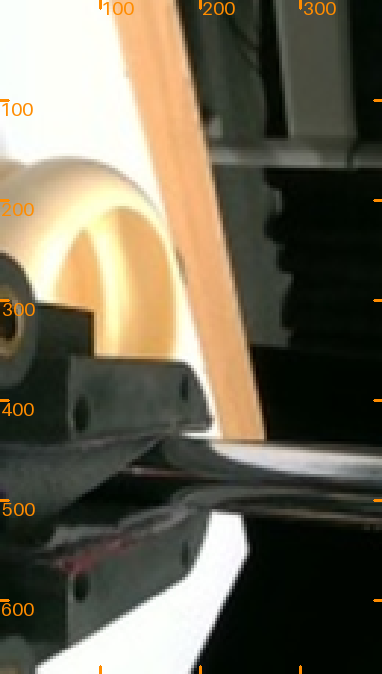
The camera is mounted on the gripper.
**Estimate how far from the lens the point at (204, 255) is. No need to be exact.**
The depth is 57 cm.

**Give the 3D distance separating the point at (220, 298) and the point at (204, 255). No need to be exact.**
Just about 4 cm.

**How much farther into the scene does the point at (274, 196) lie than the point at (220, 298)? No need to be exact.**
Roughly 186 cm.

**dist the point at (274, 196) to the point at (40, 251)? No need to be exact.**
I get 229 cm.

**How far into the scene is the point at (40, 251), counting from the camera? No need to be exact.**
22 cm.

